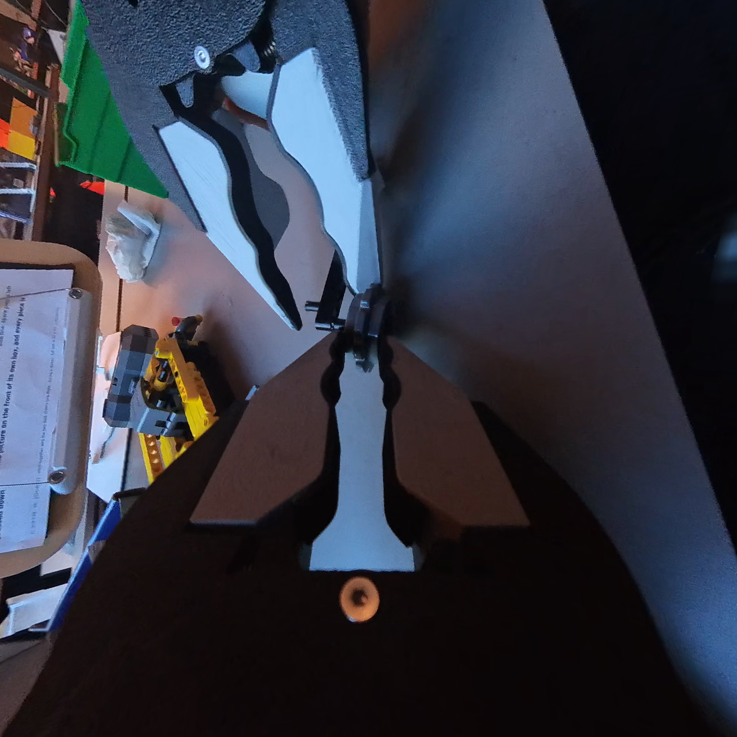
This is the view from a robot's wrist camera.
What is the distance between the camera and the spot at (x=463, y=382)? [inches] 5.5
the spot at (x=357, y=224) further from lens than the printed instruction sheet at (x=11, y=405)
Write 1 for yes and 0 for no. 0
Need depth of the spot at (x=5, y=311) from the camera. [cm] 33.5
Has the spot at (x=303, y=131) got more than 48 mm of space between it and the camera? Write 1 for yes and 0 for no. 1
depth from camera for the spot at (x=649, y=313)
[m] 0.104
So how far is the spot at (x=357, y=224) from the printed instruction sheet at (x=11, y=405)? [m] 0.394
